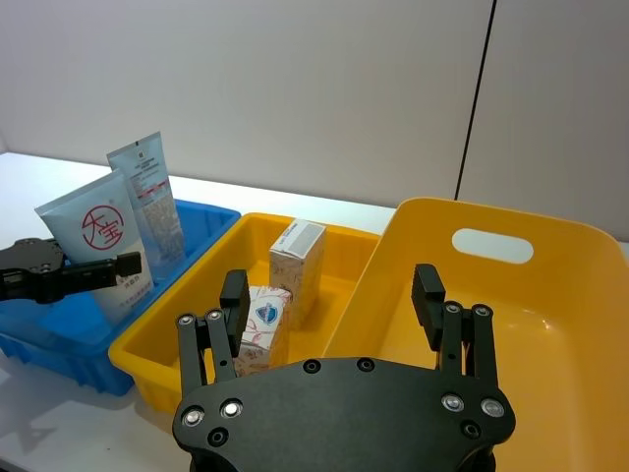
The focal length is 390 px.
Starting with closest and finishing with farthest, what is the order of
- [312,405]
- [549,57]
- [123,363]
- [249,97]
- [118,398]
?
[312,405] < [123,363] < [118,398] < [549,57] < [249,97]

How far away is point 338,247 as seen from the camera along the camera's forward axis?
456 millimetres

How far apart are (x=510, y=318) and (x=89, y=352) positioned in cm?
41.8

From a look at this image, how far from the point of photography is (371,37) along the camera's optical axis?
1.672 ft

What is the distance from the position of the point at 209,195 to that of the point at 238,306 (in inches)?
21.78

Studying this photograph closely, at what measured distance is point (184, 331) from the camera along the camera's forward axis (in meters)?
0.149

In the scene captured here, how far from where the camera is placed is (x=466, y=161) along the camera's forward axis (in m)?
0.561

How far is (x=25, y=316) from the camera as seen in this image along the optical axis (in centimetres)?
41.4

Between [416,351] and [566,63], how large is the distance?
384mm

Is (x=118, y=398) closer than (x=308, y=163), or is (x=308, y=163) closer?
(x=118, y=398)

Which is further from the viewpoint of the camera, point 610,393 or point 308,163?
point 308,163

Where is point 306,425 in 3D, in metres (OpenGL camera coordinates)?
(-0.003, -0.052, -0.105)

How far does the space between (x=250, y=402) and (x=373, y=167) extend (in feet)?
1.754

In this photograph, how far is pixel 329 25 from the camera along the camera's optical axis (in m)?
0.517

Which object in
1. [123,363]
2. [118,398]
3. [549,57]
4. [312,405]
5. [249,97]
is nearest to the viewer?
[312,405]

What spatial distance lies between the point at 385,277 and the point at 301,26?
1.205 ft

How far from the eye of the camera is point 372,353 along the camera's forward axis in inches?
15.07

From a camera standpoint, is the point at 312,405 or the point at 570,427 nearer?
the point at 312,405

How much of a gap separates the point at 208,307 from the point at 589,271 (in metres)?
0.390

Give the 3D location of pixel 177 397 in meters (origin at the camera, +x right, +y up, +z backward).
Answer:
(-0.109, -0.128, -0.301)

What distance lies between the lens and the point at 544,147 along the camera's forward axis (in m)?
0.512

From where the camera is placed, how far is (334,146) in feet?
2.010

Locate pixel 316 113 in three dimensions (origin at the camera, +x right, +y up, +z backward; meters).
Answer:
(0.001, 0.185, -0.592)
